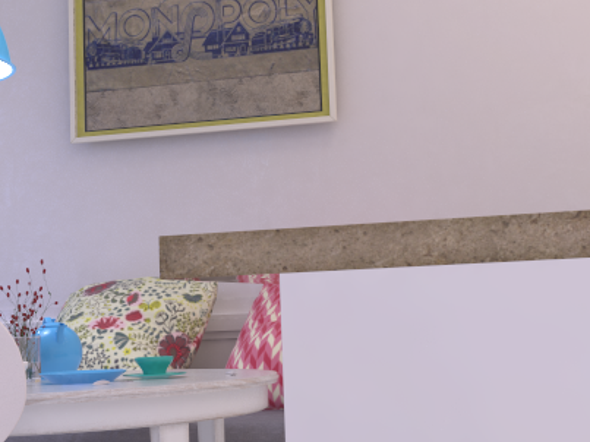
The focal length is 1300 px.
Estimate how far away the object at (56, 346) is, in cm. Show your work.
Edges: (44, 317), (44, 375)
Actual size ≈ 14.4 cm
Size in pixels = 375 - 317 = 58 px
Distance from the camera = focal length × actual size / size in pixels = 1300 × 14.4 / 58 = 322.8 cm
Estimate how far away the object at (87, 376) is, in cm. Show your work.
Edges: (40, 376), (124, 373)
Actual size ≈ 18.9 cm
Size in pixels = √((124 - 40)² + (376 - 373)²) = 84 px
Distance from the camera = focal length × actual size / size in pixels = 1300 × 18.9 / 84 = 292.5 cm
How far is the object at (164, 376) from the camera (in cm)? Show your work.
Edges: (120, 376), (186, 373)
Actual size ≈ 15.1 cm
Size in pixels = √((186 - 120)² + (376 - 373)²) = 66 px
Distance from the camera = focal length × actual size / size in pixels = 1300 × 15.1 / 66 = 297.4 cm
